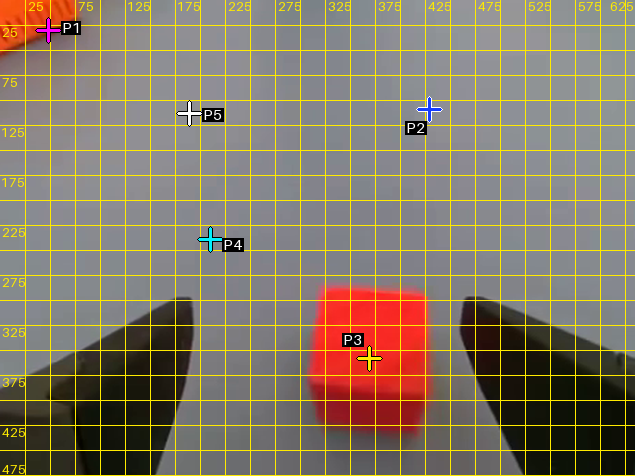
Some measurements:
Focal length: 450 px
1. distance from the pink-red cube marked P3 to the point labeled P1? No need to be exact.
My estimate is 33 centimeters.
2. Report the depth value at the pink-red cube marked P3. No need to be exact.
Maybe 11 centimeters.
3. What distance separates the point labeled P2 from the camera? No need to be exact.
22 centimeters.
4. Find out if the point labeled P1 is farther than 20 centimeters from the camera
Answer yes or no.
yes
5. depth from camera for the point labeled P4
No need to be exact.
The point labeled P4 sits about 18 centimeters away.
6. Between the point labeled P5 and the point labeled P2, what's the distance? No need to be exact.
Straight line: 12 centimeters.
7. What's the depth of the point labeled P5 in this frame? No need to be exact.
Roughly 23 centimeters from the viewpoint.
